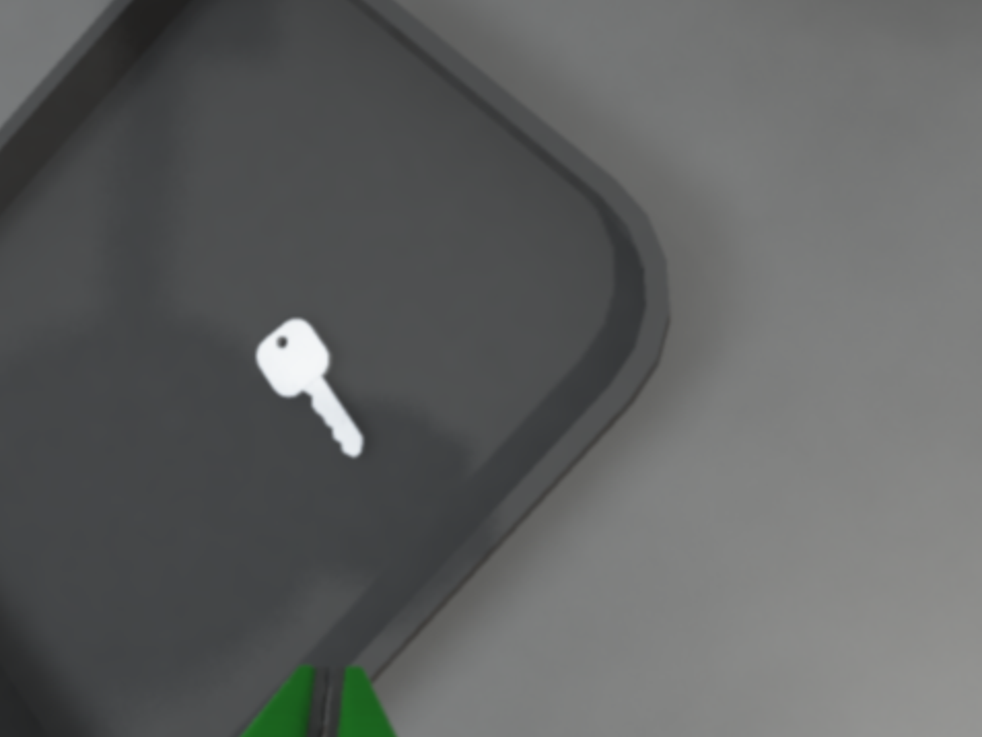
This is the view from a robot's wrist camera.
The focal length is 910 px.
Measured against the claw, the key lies left.
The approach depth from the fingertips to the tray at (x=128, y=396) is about 5.4 inches.
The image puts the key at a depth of 10.0 inches.
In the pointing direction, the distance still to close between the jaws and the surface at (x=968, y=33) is 4.7 inches.
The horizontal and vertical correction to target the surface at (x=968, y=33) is 6.0 inches to the right and 3.6 inches up.
